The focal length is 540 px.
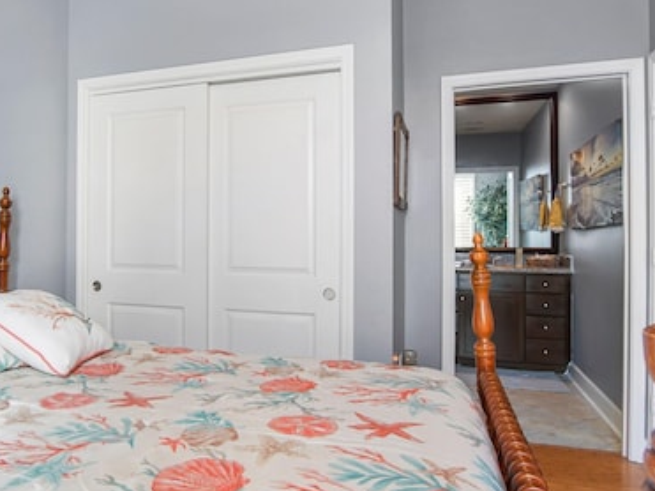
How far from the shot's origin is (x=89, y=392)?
1394mm

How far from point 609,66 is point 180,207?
2.43 meters

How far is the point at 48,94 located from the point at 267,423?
8.14 ft

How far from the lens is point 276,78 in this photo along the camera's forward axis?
2826 mm

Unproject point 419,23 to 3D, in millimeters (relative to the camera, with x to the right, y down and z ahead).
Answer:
(528, -1325, 3391)

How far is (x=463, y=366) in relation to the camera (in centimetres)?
541

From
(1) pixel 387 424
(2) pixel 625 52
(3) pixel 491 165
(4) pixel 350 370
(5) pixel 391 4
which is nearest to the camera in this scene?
(1) pixel 387 424

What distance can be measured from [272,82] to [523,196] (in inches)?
157

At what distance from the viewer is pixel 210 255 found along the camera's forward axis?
9.44ft

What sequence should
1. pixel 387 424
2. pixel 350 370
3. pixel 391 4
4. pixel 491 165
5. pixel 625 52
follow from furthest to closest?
pixel 491 165
pixel 625 52
pixel 391 4
pixel 350 370
pixel 387 424

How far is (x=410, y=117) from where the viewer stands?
3.42 metres

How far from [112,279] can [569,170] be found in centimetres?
394

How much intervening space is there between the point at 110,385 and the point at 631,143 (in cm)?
299

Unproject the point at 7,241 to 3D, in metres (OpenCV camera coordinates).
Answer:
(-1.52, -0.02, 2.39)

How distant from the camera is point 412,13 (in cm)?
340

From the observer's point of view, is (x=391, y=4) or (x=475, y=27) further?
(x=475, y=27)

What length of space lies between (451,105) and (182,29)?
1.62 metres

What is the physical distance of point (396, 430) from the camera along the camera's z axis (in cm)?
119

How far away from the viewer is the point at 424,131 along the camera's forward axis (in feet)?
11.2

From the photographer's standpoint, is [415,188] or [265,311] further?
[415,188]

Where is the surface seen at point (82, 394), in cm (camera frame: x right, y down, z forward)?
(-66, 40, 137)

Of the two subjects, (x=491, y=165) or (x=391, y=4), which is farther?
(x=491, y=165)

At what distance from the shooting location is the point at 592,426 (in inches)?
150
